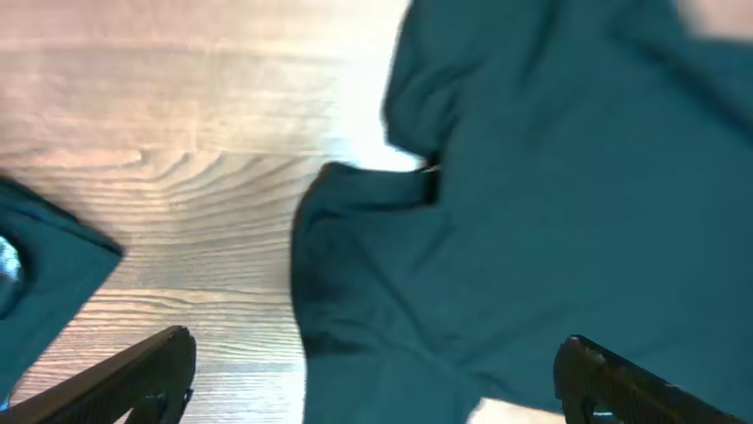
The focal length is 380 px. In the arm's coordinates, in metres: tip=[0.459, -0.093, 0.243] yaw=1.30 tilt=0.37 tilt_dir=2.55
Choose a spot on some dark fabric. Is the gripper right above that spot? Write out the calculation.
Dark fabric: pixel (571, 231)
Spot straight below the gripper: (342, 220)
Error right in the image: about 0.227 m
Error up in the image: about -0.013 m
Image right, in the arm's axes = (cos(yaw), sin(yaw)) = (cos(1.30), sin(1.30)) = (0.267, 0.964)
Image up, in the arm's axes = (-sin(yaw), cos(yaw)) = (-0.964, 0.267)
Move = error right * image right + error up * image up = 0.227 * (0.267, 0.964) + (-0.013) * (-0.964, 0.267) = (0.073, 0.215) m
Goal = tip + move = (0.459, -0.093) + (0.073, 0.215) = (0.532, 0.122) m
Length of the move = sqrt(0.073^2 + 0.215^2) = 0.227 m
Lined up (within 0.02 m)? 0.227 >= 0.02, so no
